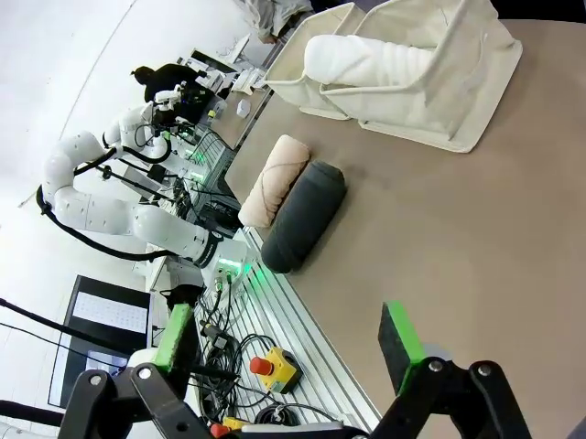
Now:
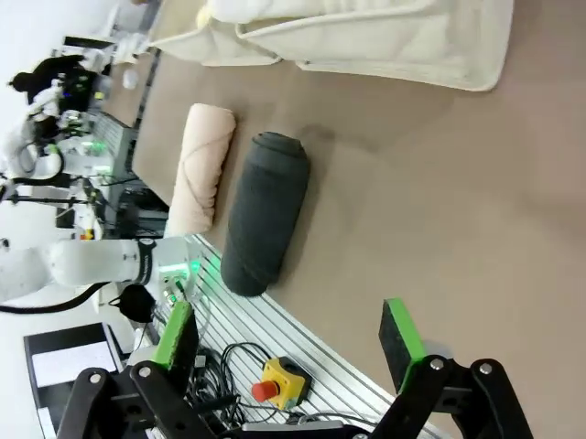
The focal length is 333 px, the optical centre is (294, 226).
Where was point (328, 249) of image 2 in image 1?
[339, 249]
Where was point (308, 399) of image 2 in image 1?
[292, 391]
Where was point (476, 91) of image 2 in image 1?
[459, 153]
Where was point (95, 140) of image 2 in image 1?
[197, 150]
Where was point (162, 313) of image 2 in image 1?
[205, 302]
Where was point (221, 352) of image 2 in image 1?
[240, 340]
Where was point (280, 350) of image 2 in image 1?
[286, 345]
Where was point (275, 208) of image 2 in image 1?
[311, 210]
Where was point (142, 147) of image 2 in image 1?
[236, 162]
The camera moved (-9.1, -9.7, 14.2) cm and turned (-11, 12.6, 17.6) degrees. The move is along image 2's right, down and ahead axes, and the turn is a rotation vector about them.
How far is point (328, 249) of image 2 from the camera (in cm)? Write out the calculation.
In image 1: (339, 249)
Lens distortion: small
With the camera's turn undone = (339, 249) rotated by (11, -12.6, -17.6) degrees = (261, 182)
Shift in x = 261 - 328 = -67 px
Pixels from centre = 261 - 294 = -33 px
Depth = (focal length · move right - pixels from centre · move ahead) / shift = (333 · (-9.1) - (-33) · 14.2) / (-67) = (-3030.3 - (-468.6)) / (-67) = -2561.7 / (-67) = 38.2 cm
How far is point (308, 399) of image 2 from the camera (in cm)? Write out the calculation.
In image 1: (292, 391)
Lens distortion: too large to triangulate
Depth by eye ≈ 59.2 cm
